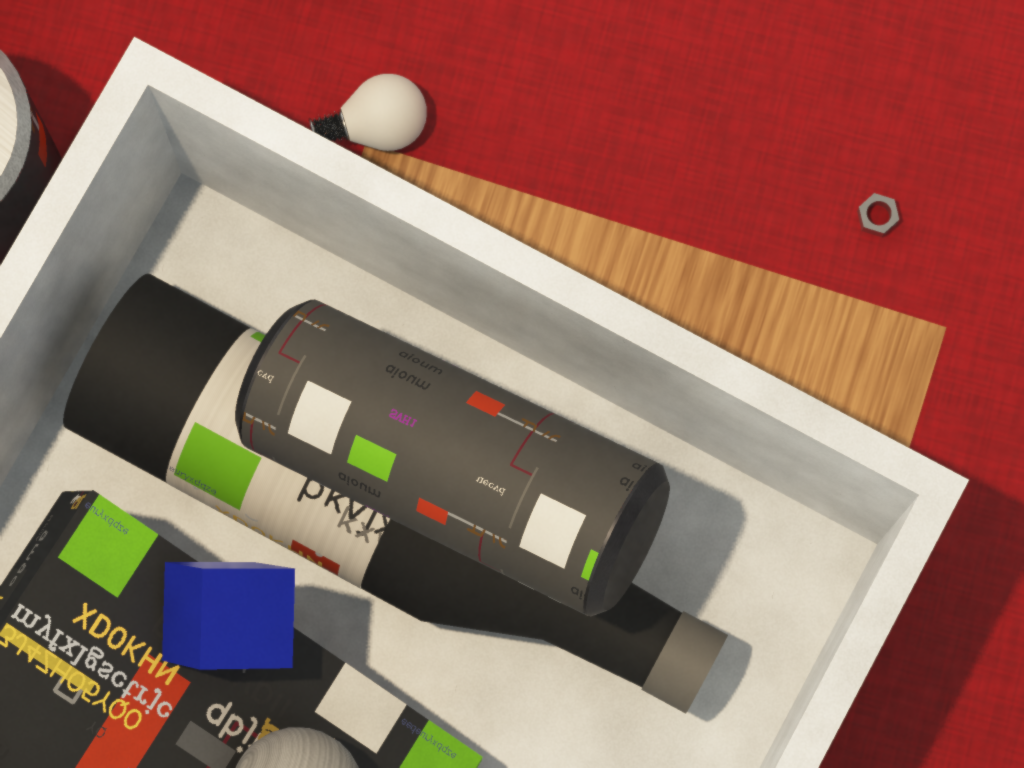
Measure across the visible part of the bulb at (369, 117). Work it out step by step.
Real size ≈ 2.4 cm
Opposite edges: (354, 93), (391, 150)
Size in pixels = √((391 − 354)² + (150 − 93)²) = 68 px
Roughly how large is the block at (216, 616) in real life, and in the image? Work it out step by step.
Real size ≈ 4.3 cm
Opposite edges: (163, 616), (293, 616)
Size in pixels = 293 − 163 = 130 px
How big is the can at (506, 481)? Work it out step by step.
Real size ≈ 13.9 cm
Opposite edges: (253, 357), (647, 551)
Size in pixels = √((647 − 253)² + (551 − 357)²) = 439 px
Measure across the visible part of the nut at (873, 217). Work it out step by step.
Real size ≈ 1.6 cm
Opposite edges: (861, 229), (894, 200)
Size in pixels = √((894 − 861)² + (229 − 200)²) = 44 px
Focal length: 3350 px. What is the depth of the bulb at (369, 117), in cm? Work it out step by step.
Distance from the camera = focal length × real size / size in pixels = 3350 × 2.4 / 68 = 118.2 cm
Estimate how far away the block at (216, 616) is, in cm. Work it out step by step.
Distance from the camera = focal length × real size / size in pixels = 3350 × 4.3 / 130 = 110.8 cm
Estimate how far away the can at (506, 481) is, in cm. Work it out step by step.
Distance from the camera = focal length × real size / size in pixels = 3350 × 13.9 / 439 = 106.1 cm
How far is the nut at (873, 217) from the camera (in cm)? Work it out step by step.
Distance from the camera = focal length × real size / size in pixels = 3350 × 1.6 / 44 = 121.8 cm
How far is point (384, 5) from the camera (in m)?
1.200
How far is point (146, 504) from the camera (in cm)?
116.4
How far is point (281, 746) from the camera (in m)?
1.054
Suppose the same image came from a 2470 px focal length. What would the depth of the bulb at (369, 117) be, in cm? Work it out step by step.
Distance from the camera = focal length × real size / size in pixels = 2470 × 2.4 / 68 = 87.2 cm
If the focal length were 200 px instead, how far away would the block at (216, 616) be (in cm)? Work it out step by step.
Distance from the camera = focal length × real size / size in pixels = 200 × 4.3 / 130 = 6.6 cm
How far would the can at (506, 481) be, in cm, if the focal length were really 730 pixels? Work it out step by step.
Distance from the camera = focal length × real size / size in pixels = 730 × 13.9 / 439 = 23.1 cm
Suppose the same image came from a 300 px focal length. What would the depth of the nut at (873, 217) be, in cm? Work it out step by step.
Distance from the camera = focal length × real size / size in pixels = 300 × 1.6 / 44 = 10.9 cm
